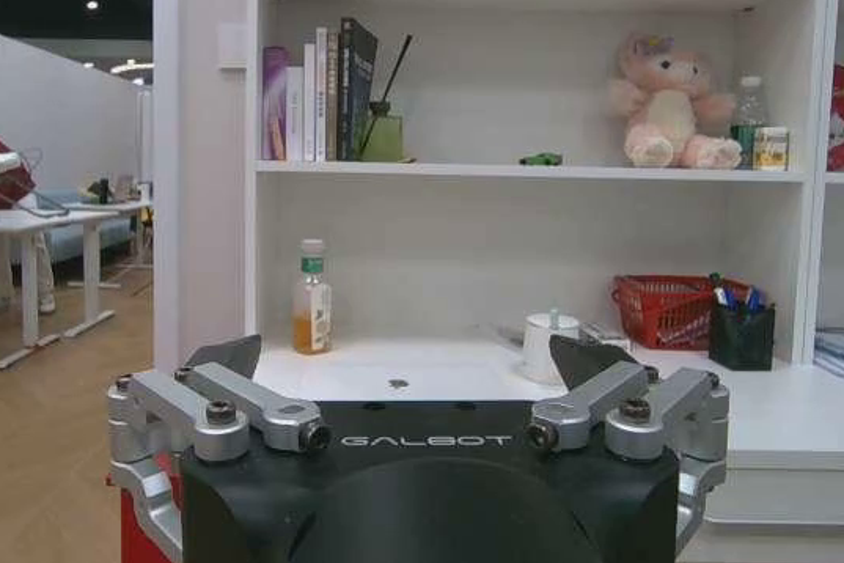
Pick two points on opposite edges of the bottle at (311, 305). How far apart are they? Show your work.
True size ≈ 20.3 cm
Endpoints: (311, 239), (311, 353)
Apparent size = 353 - 239 = 114 px
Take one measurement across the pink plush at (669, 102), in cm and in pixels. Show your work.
True size ≈ 23.2 cm
Endpoints: (612, 102), (734, 102)
Apparent size = 734 - 612 = 122 px
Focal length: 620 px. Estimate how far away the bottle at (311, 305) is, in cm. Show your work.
Depth = focal length · true size / apparent size = 620 · 20.3 / 114 = 110.4 cm
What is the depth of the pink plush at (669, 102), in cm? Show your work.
Depth = focal length · true size / apparent size = 620 · 23.2 / 122 = 117.9 cm
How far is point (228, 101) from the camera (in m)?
1.318
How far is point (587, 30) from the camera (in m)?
1.301
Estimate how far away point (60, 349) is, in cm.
351.1
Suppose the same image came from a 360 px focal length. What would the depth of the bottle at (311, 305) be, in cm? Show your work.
Depth = focal length · true size / apparent size = 360 · 20.3 / 114 = 64.1 cm
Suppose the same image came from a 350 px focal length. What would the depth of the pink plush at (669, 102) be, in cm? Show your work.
Depth = focal length · true size / apparent size = 350 · 23.2 / 122 = 66.6 cm
